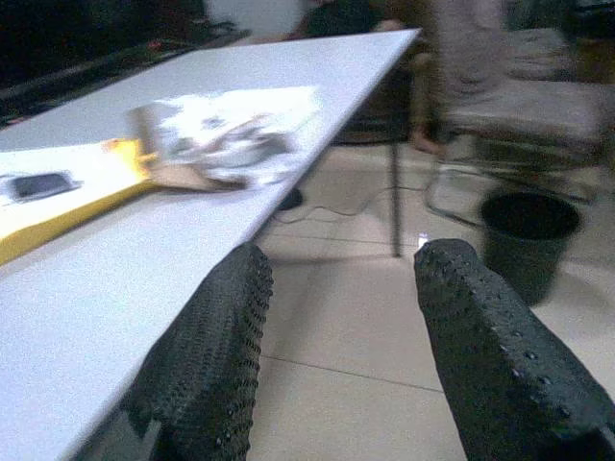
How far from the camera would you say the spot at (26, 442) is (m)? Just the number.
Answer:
0.196
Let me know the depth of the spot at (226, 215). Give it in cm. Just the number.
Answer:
35.6
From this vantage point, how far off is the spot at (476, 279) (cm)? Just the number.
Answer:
7.6
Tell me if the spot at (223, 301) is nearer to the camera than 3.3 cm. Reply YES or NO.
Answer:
NO
